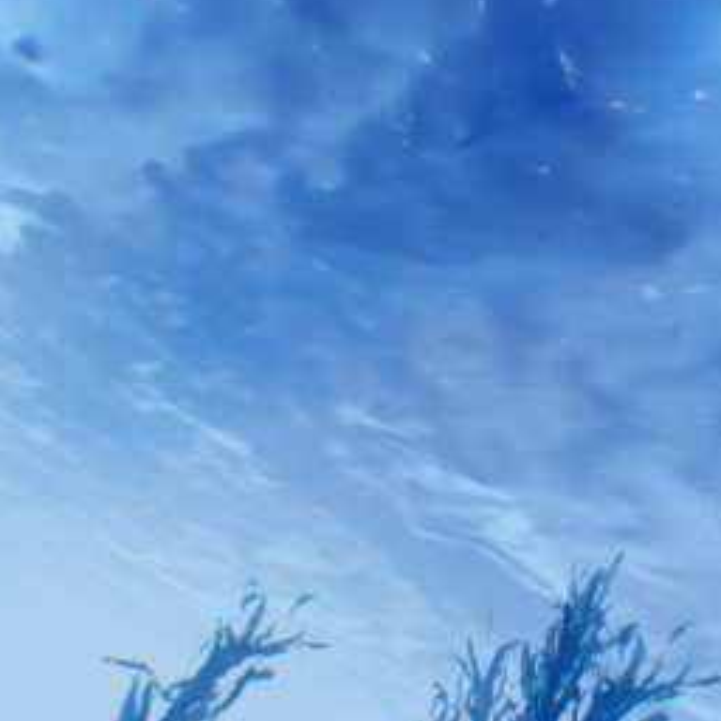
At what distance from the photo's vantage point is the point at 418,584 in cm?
2388

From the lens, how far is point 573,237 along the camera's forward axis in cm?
1046

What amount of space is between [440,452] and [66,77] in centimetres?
825

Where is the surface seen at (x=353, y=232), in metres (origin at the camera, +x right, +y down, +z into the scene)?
(0.01, -1.66, 12.70)

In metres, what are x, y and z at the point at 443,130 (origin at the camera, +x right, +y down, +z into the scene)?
(1.00, -2.47, 10.30)

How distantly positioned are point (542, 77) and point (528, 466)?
7.96 metres

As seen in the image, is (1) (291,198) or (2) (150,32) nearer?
(2) (150,32)

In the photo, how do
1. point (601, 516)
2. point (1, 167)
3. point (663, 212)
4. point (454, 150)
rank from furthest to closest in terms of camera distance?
point (1, 167) → point (601, 516) → point (454, 150) → point (663, 212)

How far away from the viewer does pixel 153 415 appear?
23.1 meters

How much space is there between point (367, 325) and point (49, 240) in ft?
22.2

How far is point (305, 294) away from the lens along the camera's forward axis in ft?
48.2

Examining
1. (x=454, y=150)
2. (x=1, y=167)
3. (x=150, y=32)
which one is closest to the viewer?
(x=454, y=150)

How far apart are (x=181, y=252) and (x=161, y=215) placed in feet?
2.63

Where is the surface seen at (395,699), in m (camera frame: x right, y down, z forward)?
(1.66, 15.25, 39.04)

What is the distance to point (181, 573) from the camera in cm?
3761

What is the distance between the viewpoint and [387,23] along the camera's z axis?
960 cm

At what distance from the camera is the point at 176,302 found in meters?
17.3

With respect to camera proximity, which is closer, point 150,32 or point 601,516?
point 150,32

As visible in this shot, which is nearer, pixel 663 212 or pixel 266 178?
pixel 663 212

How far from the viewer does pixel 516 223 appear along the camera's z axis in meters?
10.8

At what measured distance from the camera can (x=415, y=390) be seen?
1532 centimetres

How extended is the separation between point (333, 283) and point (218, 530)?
17131 millimetres

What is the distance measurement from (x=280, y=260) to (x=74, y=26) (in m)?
3.87
